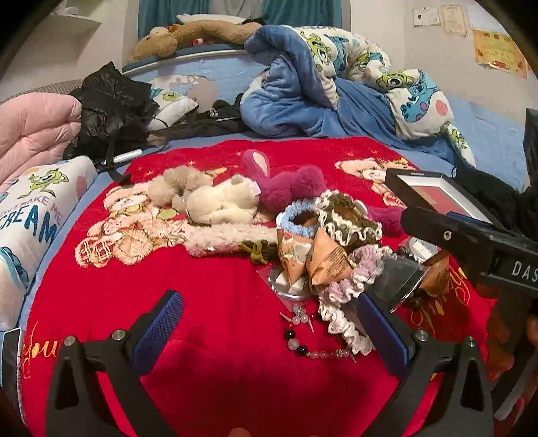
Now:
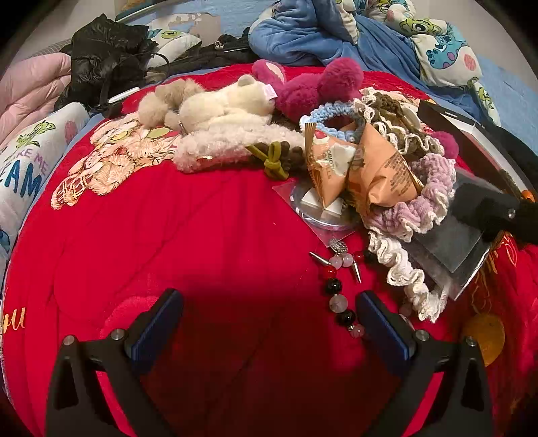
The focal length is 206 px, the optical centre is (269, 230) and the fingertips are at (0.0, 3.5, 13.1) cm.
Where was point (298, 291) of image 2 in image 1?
[272, 339]
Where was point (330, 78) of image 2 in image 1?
[298, 184]
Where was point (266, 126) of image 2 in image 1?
[252, 225]
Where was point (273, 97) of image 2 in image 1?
[258, 193]
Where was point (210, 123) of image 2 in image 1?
[211, 216]
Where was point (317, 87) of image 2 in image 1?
[290, 188]
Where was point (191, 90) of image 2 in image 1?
[193, 178]
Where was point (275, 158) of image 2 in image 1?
[258, 252]
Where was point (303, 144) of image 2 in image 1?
[277, 242]
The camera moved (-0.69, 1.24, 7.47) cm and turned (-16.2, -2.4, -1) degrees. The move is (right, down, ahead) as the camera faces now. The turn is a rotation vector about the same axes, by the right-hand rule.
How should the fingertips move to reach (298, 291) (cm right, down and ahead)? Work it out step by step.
Match in image 1: (272, 339)
Lens distortion: too large to triangulate
Depth by eye ~ 10.5 cm
Right of the camera = (x - centre x) * depth / focal length = (298 - 269) * 10.5 / 206 = 1.5 cm
Down from the camera = (y - centre y) * depth / focal length = (291 - 230) * 10.5 / 206 = 3.1 cm
Offset = (right, down, depth) - fingertips = (1.5, 3.1, 10.5) - (0.0, 3.5, 13.1) = (1.5, -0.4, -2.6) cm
Between the fingers? yes
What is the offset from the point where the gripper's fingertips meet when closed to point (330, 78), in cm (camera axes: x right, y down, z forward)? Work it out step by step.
Match in image 1: (298, 184)
Lens distortion: too large to triangulate
Depth by eye ~ 13.7 cm
Right of the camera ~ 5.3 cm
Down from the camera ~ -13.2 cm
Offset = (right, down, depth) - fingertips = (5.3, -13.2, 13.7) - (0.0, 3.5, 13.1) = (5.3, -16.7, 0.6) cm
Between the fingers? no
